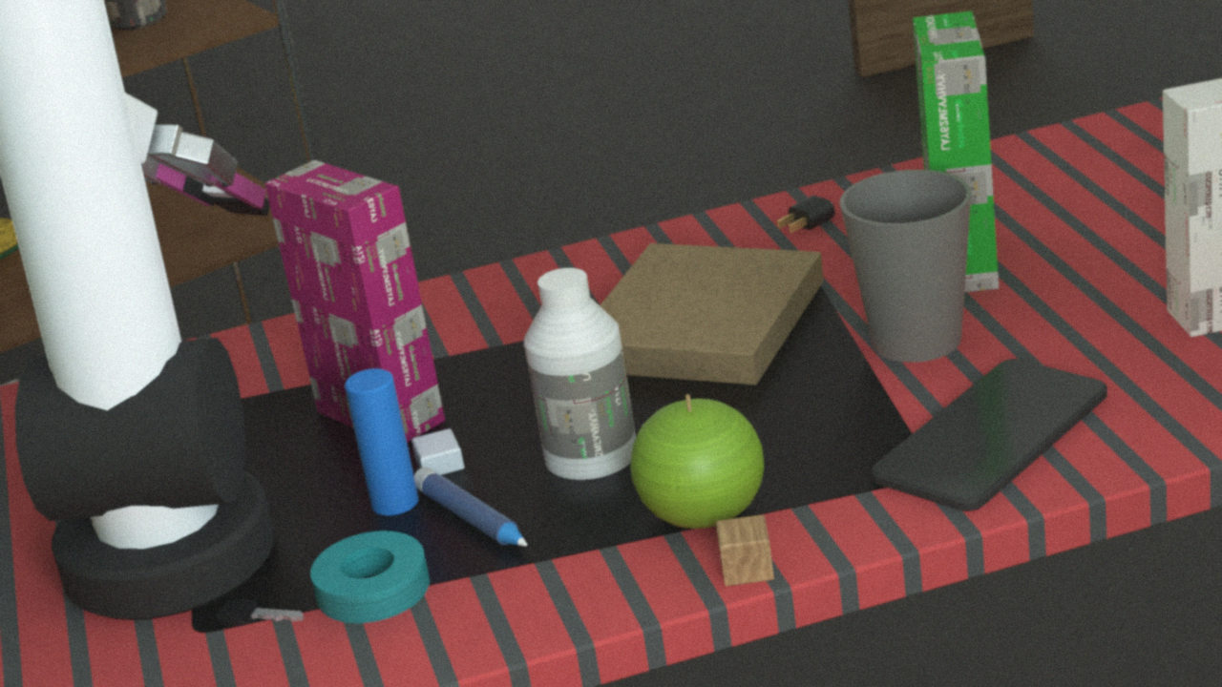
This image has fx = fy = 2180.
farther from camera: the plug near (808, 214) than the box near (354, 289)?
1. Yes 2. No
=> 1
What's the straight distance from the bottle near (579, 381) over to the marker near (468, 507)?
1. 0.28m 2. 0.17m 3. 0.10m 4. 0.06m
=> 3
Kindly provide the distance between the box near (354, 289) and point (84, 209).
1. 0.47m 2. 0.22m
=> 2
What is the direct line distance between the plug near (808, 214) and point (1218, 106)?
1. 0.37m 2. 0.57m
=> 1
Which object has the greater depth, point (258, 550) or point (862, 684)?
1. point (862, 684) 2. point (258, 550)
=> 1
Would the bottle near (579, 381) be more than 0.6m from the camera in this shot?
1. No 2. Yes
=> 2
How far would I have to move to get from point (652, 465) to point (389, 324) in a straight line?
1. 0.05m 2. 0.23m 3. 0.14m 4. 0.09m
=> 2
